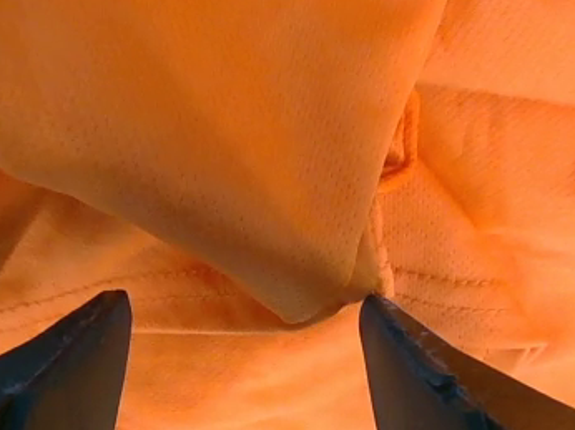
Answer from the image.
gripper advance to level with the orange cloth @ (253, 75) - 2 centimeters
